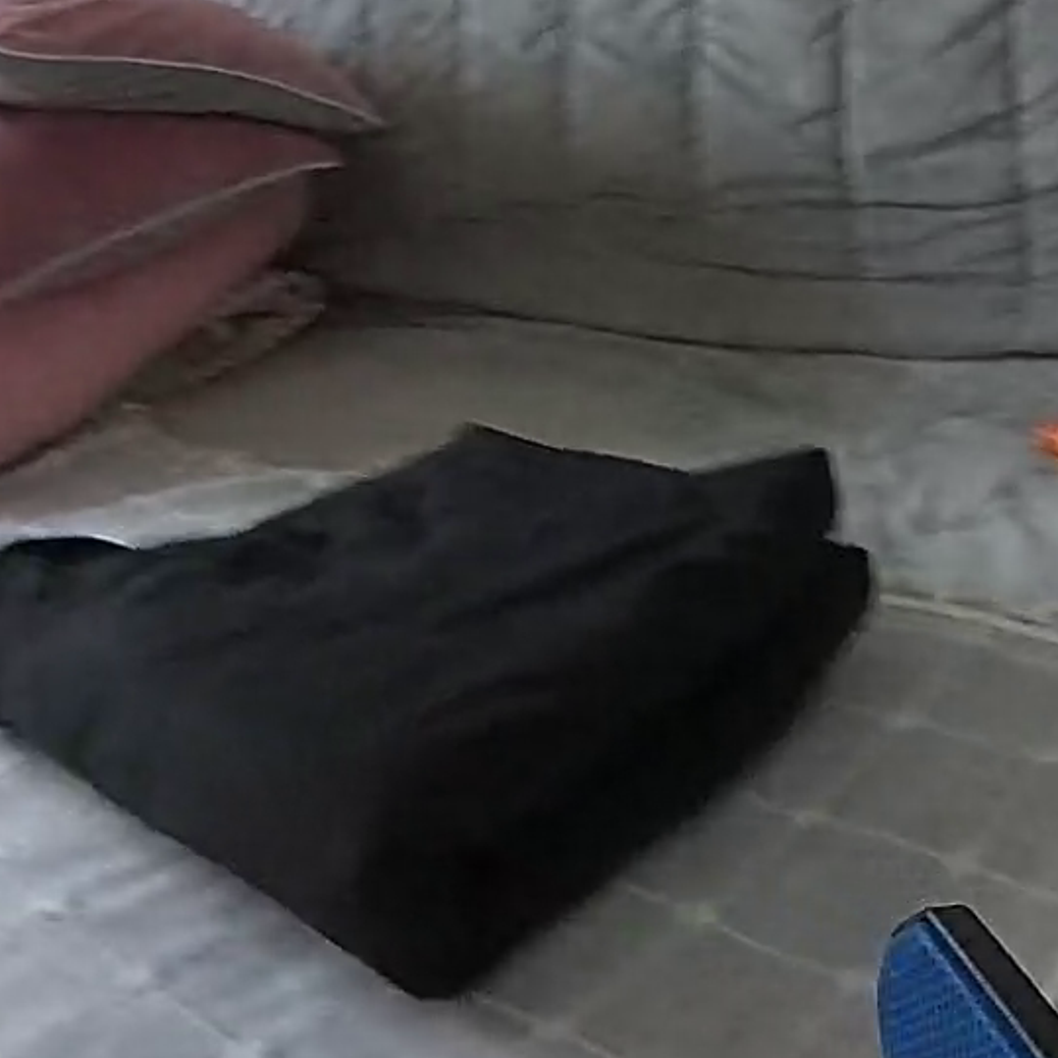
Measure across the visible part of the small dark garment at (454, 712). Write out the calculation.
Physical span ≈ 33.7 cm
Edges: (110, 798), (864, 610)
Span in pixels = √((864 − 110)² + (798 − 610)²) = 777 px
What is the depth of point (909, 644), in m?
0.536
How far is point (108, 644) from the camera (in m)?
0.531
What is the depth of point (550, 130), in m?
1.021
